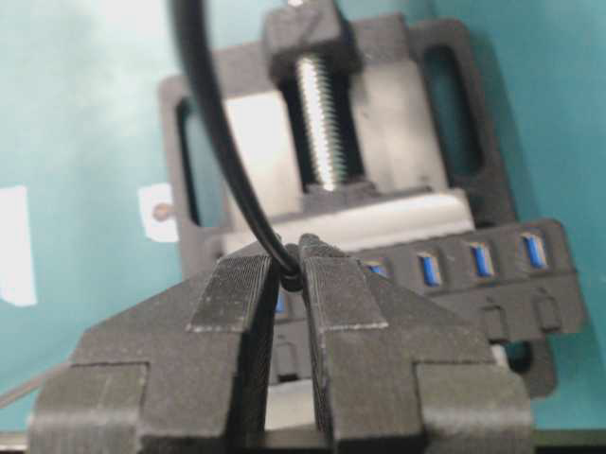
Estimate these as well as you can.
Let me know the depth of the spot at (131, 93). Around 32.6 centimetres.
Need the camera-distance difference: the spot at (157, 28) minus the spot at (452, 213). Around 8.4 centimetres.
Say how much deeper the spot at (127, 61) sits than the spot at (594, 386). Around 4.6 centimetres.
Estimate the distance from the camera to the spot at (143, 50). Around 32.9 centimetres.
